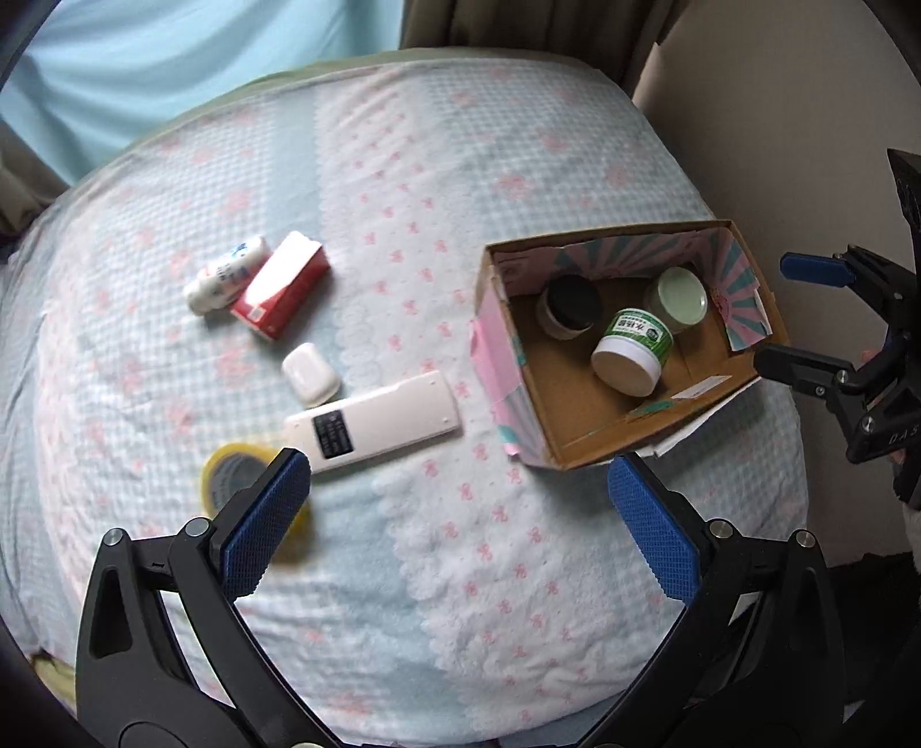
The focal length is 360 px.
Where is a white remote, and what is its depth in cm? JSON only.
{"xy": [375, 423], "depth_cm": 30.4}
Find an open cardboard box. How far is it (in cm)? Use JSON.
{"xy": [581, 455], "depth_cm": 23.6}
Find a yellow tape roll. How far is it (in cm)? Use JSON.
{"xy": [230, 466], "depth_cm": 26.7}
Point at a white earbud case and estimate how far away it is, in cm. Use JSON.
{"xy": [309, 374], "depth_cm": 30.5}
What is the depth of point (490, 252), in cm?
27.2
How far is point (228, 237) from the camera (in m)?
0.35
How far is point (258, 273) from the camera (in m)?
0.31
